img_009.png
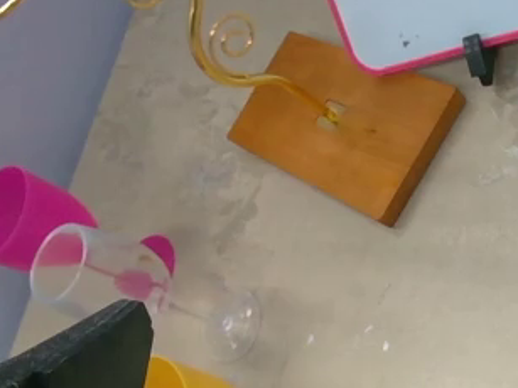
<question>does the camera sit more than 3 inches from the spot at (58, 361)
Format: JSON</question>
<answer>{"answer": true}</answer>
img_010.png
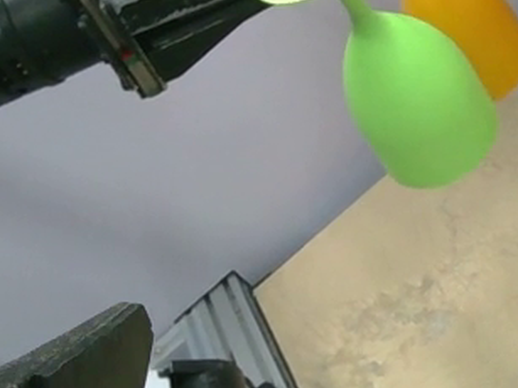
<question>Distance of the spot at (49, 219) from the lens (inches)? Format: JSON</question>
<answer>{"answer_in": 32.4}</answer>
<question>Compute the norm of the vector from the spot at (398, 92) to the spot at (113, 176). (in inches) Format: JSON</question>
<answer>{"answer_in": 18.7}</answer>
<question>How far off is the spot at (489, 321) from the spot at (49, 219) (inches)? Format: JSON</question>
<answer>{"answer_in": 18.7}</answer>
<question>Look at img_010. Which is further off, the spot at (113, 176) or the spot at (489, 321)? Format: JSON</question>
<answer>{"answer": "spot at (113, 176)"}</answer>
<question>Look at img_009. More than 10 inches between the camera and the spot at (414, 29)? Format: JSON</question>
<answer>{"answer": true}</answer>
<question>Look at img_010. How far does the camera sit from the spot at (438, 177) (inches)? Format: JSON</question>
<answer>{"answer_in": 17.3}</answer>
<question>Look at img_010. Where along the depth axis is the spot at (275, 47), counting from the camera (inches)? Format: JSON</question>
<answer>{"answer_in": 31.3}</answer>
